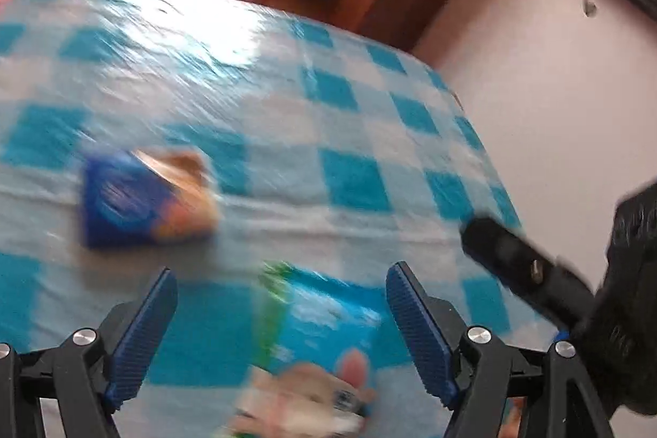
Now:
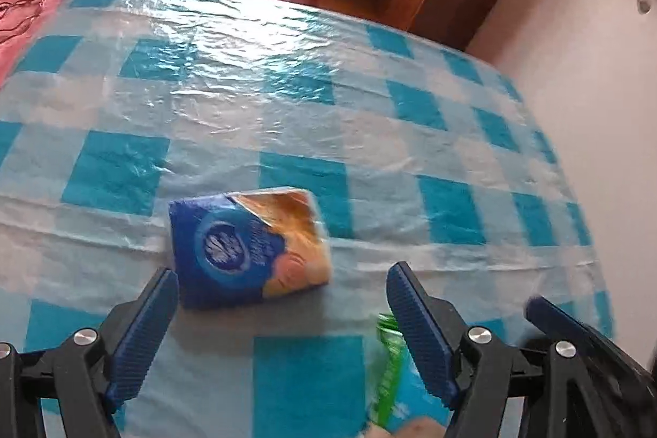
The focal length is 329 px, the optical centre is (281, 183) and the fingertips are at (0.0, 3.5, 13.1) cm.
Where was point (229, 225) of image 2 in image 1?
[130, 179]
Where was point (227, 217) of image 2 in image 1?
[129, 172]
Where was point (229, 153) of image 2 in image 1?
[143, 125]
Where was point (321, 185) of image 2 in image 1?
[223, 153]
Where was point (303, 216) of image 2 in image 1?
[197, 173]
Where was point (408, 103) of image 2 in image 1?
[321, 87]
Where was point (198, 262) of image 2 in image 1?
[101, 209]
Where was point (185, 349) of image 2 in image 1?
[87, 287]
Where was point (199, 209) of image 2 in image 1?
[106, 164]
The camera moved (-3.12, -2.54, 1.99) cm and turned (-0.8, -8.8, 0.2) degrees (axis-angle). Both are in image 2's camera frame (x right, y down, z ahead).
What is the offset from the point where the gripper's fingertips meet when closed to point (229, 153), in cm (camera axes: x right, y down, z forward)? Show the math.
In image 1: (143, 125)
Lens distortion: too large to triangulate
Depth: about 19.9 cm
Right of the camera = (x - centre x) * depth / focal length = (229 - 281) * 19.9 / 329 = -3.1 cm
Down from the camera = (y - centre y) * depth / focal length = (153 - 183) * 19.9 / 329 = -1.8 cm
From the fingertips = (right, down, depth) - fingertips = (-3.1, -1.8, 19.9) - (0.0, 3.5, 13.1) = (-3.1, -5.3, 6.8) cm
Between the fingers? no
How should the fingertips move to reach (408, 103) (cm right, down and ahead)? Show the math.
In image 1: (321, 87)
Lens distortion: too large to triangulate
Depth: about 27.7 cm
Right of the camera: about 11.5 cm
Down from the camera: about -7.3 cm
From the fingertips = (right, down, depth) - fingertips = (11.5, -7.3, 27.7) - (0.0, 3.5, 13.1) = (11.5, -10.8, 14.6) cm
Between the fingers? no
